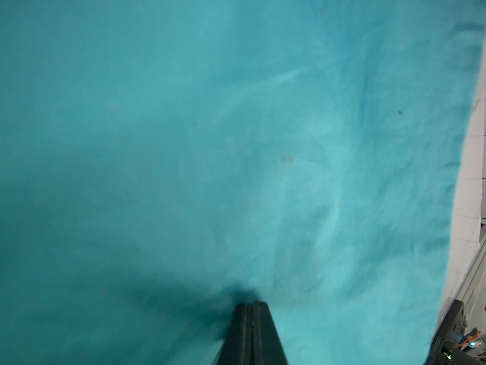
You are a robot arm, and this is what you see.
The up/down offset of the cloth @ (227,141) from the tool axis, in the gripper's frame, is 0.067 m up.
To be in line with the cloth @ (227,141), the fingertips should slide 0.005 m left.
Along the gripper's pointing direction, the cloth @ (227,141) lies ahead of the fingertips by 0.009 m.
